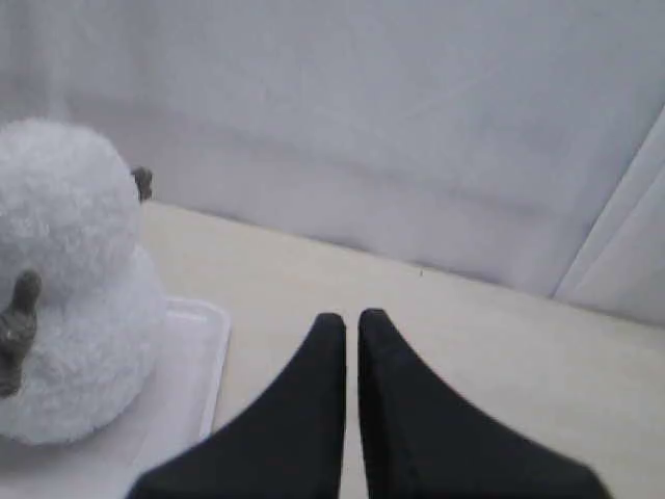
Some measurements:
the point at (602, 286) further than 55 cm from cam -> Yes.
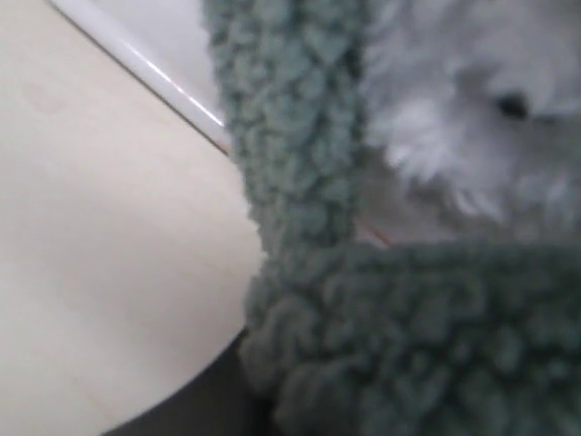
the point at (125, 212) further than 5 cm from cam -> Yes.
